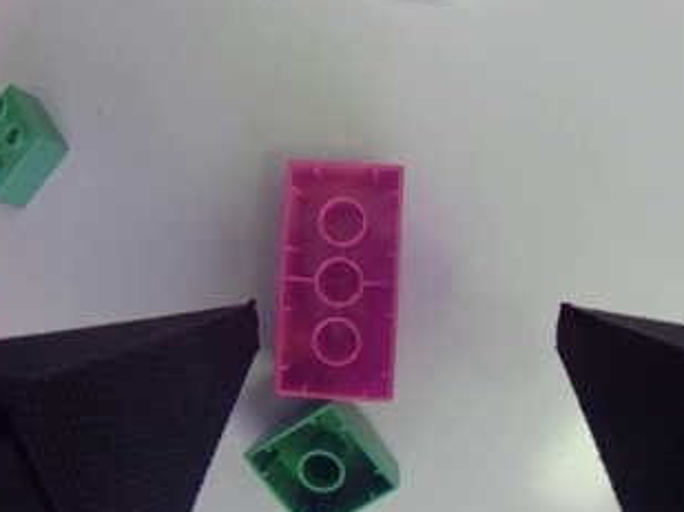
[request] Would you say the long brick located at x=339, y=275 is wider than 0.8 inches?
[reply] Yep
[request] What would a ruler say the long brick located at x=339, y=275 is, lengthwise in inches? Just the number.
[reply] 2.5
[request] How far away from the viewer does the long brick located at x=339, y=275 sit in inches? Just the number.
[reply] 5.1
